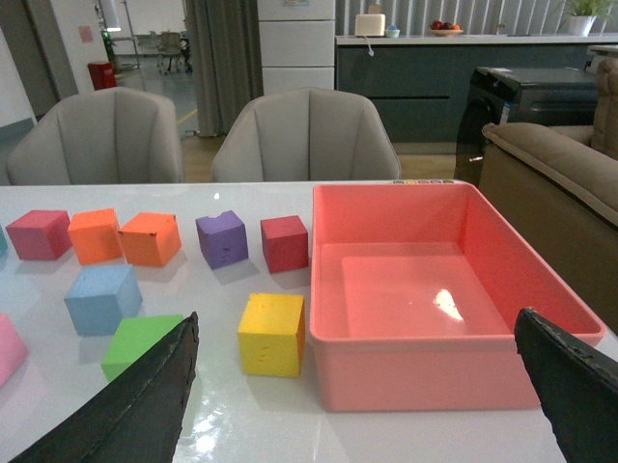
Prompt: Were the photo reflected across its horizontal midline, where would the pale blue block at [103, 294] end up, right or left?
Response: left

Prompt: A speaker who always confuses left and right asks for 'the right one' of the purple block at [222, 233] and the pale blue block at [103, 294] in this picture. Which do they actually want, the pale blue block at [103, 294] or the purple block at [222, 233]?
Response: the pale blue block

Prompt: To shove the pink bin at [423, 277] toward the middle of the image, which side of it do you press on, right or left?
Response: right

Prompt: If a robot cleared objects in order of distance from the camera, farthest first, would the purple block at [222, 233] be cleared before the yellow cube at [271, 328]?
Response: yes

